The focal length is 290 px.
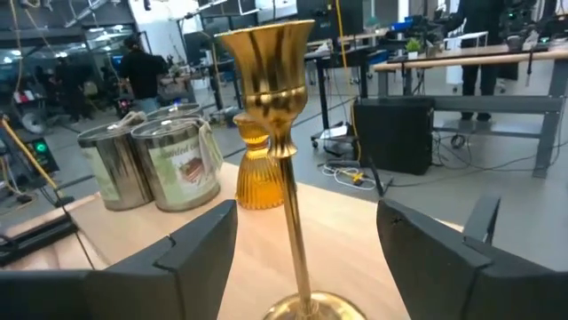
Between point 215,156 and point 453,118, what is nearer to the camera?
point 215,156

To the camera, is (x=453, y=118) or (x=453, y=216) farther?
(x=453, y=118)

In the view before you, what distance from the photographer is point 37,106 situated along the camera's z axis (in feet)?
17.187

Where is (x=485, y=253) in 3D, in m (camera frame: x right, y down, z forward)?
(0.047, 0.021, 0.066)

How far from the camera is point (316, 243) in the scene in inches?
9.27

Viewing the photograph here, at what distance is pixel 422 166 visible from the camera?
2.274 metres

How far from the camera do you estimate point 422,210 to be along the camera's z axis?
1.878 meters

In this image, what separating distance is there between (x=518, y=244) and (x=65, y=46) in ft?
21.453

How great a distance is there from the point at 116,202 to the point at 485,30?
3.043 m

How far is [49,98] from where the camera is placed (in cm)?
516.5

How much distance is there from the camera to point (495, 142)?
259.4 centimetres

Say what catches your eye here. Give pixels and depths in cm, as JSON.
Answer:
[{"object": "amber holder", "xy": [257, 173], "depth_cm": 30.2}, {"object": "brass candle stick holder", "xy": [277, 133], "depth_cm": 10.7}]

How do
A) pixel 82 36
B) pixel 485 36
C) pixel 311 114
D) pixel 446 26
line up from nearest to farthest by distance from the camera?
pixel 485 36 → pixel 446 26 → pixel 311 114 → pixel 82 36

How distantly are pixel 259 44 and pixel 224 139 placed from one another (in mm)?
4141

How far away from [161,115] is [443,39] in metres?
2.836

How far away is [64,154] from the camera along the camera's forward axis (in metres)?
4.654

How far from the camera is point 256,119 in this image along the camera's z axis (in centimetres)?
10.5

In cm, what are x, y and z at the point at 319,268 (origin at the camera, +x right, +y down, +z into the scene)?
(2.8, 7.7, 21.0)
